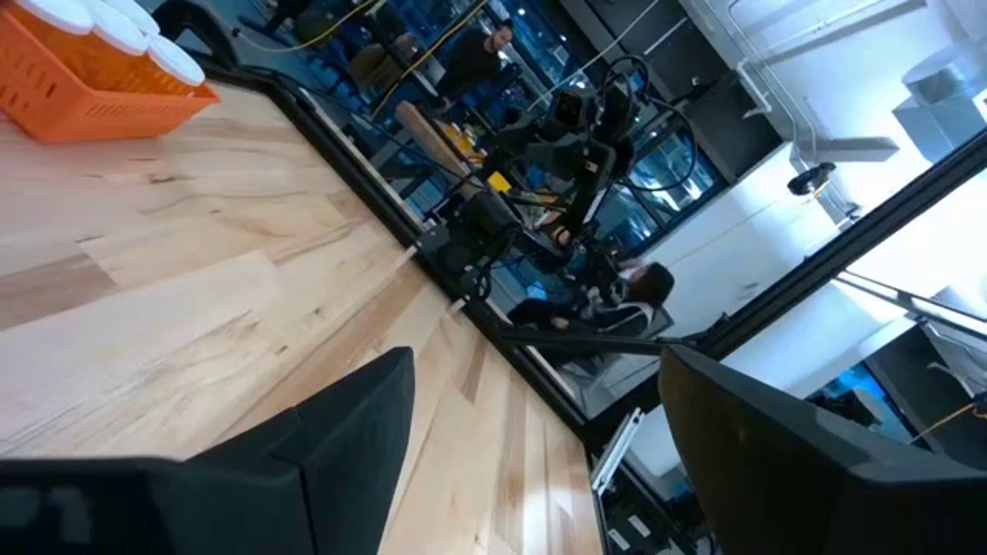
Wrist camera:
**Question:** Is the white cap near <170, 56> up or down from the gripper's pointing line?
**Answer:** Shift up.

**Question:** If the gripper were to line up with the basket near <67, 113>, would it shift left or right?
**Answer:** That's left.

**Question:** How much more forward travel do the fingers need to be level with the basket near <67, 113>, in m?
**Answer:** 0.223 m or so.

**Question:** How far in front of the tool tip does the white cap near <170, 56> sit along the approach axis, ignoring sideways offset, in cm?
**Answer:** 31.6 cm forward.

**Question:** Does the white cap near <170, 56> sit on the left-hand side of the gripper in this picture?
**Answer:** yes

